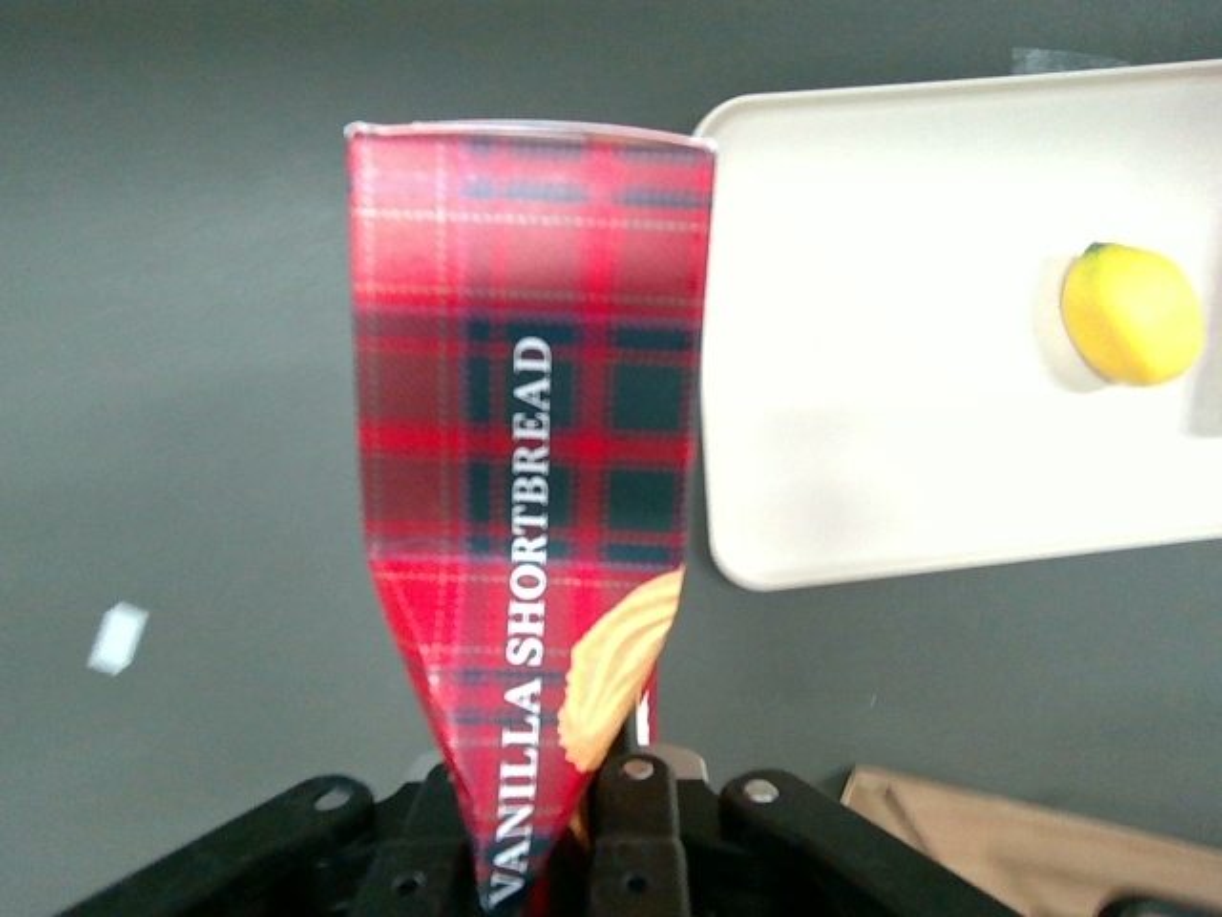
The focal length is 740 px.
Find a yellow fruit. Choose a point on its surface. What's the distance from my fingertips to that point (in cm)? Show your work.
Where the fingertips would meet: at (561, 706), depth ≈ 16.3 cm
Yellow fruit: at (1131, 306), depth ≈ 38.5 cm
Forward = object depth - fingertip depth = 38.5 - 16.3 = 22.2 cm
Right of the fingertips ≈ 28.2 cm
Down from the fingertips ≈ -13.7 cm
Total distance = √(forward² + right² + down²) = √(22.2² + 28.2² + (-13.7)²) = 38.4 cm
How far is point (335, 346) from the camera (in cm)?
39.3
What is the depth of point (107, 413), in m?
0.390
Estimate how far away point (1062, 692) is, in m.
0.476
